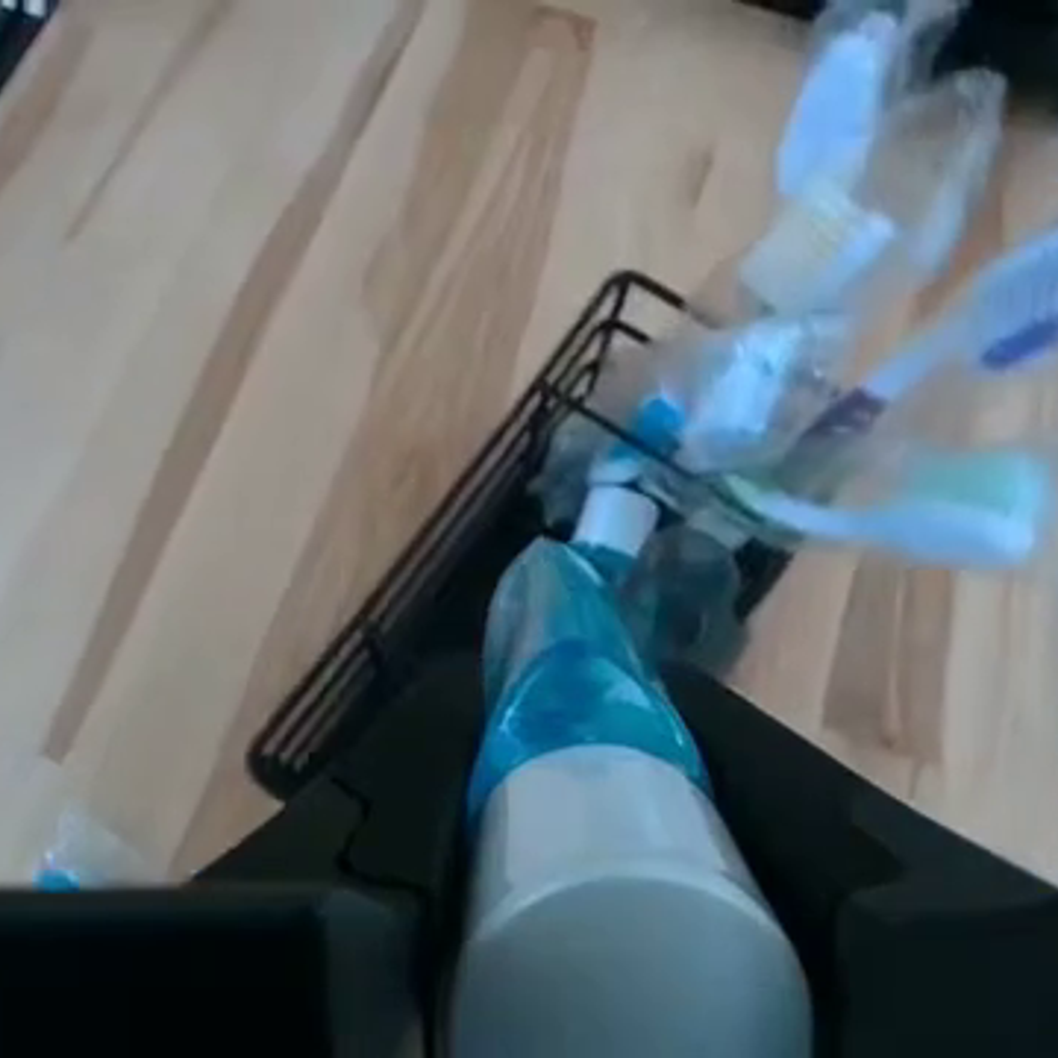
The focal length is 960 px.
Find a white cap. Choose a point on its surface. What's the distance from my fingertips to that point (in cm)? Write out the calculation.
Where the fingertips would meet: at (565, 695), depth ≈ 10.9 cm
White cap: at (627, 956), depth ≈ 5.6 cm
Ahead = object depth − fingertip depth = 5.6 − 10.9 = -5.3 cm
Right of the fingertips ≈ -0.1 cm
Down from the fingertips ≈ 0.7 cm
Distance = √(ahead² + right² + down²) = √((-5.3)² + (-0.1)² + 0.7²) = 5.3 cm
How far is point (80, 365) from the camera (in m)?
0.339
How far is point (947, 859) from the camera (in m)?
0.062
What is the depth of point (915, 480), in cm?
15.7
